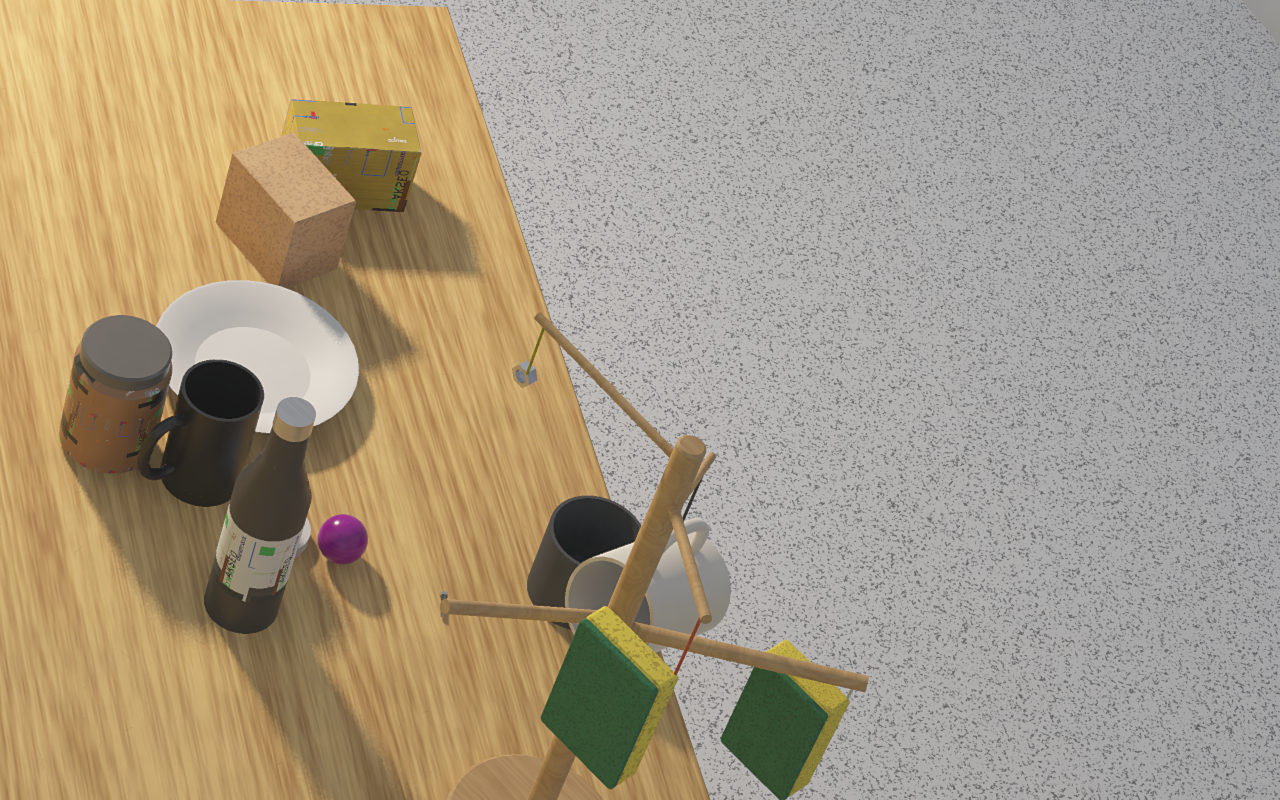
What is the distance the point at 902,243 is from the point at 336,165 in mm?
1777

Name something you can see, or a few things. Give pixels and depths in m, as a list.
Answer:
- plate (265, 343): 2.713 m
- box (285, 211): 2.709 m

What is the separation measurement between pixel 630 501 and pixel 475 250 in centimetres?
116.1

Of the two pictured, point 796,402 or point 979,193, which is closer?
point 796,402

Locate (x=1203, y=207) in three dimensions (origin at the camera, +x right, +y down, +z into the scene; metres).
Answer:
(0.840, -0.287, 4.712)

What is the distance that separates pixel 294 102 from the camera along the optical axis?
2821 millimetres

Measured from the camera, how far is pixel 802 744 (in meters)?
2.283

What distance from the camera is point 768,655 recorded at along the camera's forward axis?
2.256 m

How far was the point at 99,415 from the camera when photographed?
2517 mm

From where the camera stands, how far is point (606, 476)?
4.008 metres

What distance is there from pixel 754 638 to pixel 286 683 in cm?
147.6

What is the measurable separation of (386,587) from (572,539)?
0.165 meters

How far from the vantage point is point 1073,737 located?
154.45 inches

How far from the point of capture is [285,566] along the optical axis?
245.4 cm

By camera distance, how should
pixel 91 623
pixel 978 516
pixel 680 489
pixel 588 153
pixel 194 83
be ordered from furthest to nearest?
pixel 588 153 > pixel 978 516 > pixel 194 83 > pixel 91 623 > pixel 680 489

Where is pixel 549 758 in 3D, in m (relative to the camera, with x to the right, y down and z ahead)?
(-0.068, 0.268, 2.362)

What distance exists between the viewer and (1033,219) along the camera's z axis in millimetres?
4585

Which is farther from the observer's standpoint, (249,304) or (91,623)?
(249,304)
